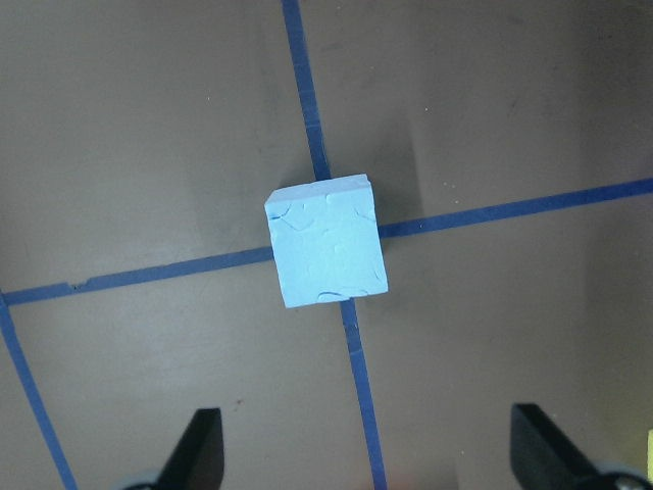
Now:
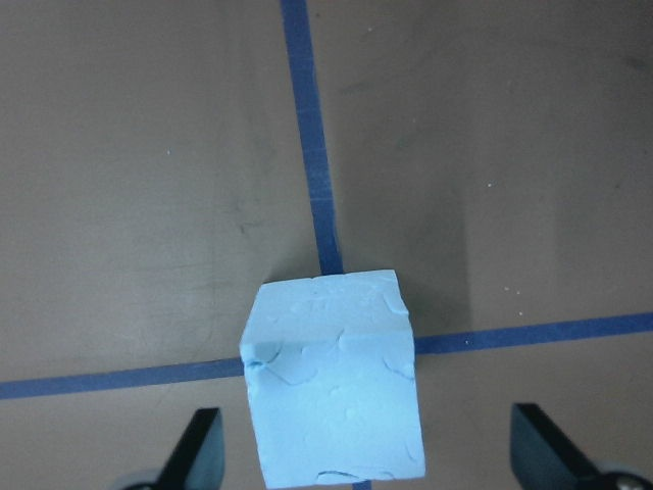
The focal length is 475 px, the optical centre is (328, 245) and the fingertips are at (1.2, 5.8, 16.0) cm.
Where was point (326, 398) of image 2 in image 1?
[321, 238]
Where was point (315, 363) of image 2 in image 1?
[312, 214]
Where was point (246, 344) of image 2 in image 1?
[268, 205]
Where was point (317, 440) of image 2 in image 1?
[316, 269]
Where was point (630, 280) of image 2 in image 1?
[531, 173]
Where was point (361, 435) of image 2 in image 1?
[345, 263]
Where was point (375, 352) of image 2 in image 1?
[350, 204]
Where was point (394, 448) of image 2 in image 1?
[366, 271]
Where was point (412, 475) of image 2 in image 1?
[379, 291]
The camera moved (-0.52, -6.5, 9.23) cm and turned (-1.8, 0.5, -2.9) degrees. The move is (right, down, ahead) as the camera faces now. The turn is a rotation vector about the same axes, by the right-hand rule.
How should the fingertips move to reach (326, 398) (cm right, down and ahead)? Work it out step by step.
In image 1: (321, 238)
Lens distortion: small
Corrected for the turn = (321, 238) rotated by (1.8, -0.5, 2.9) degrees = (318, 223)
Shift in y = 223 - 398 = -175 px
Pixels from centre = 223 - 245 = -22 px
Depth = (focal length × move down - pixels from centre × move ahead) / shift = (475 × (-6.5) - (-22) × 9.23) / (-175) = (-3087.5 - (-203.06)) / (-175) = -2884.44 / (-175) = 16.5 cm
Right of the camera = (x - centre x) × depth / focal length = (326 - 328) × 16.5 / 475 = -0.1 cm
Down from the camera = (y - centre y) × depth / focal length = (398 - 245) × 16.5 / 475 = 5.3 cm
From the fingertips = (right, down, depth) - fingertips = (-0.1, 5.3, 16.5) - (1.2, 5.8, 16.0) = (-1.3, -0.5, 0.5) cm
If I closed now, would that point be between the fingertips? maybe
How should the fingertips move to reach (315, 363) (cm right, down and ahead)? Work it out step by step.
In image 1: (312, 214)
Lens distortion: small
Corrected for the turn = (312, 214) rotated by (1.8, -0.5, 2.9) degrees = (310, 198)
Shift in y = 198 - 363 = -165 px
Pixels from centre = 198 - 245 = -47 px
Depth = (focal length × move down - pixels from centre × move ahead) / shift = (475 × (-6.5) - (-47) × 9.23) / (-165) = (-3087.5 - (-433.81)) / (-165) = -2653.69 / (-165) = 16.1 cm
Right of the camera = (x - centre x) × depth / focal length = (315 - 328) × 16.1 / 475 = -0.4 cm
Down from the camera = (y - centre y) × depth / focal length = (363 - 245) × 16.1 / 475 = 4.0 cm
From the fingertips = (right, down, depth) - fingertips = (-0.4, 4.0, 16.1) - (1.2, 5.8, 16.0) = (-1.6, -1.8, 0.1) cm
If I closed now, would that point be between the fingertips? maybe
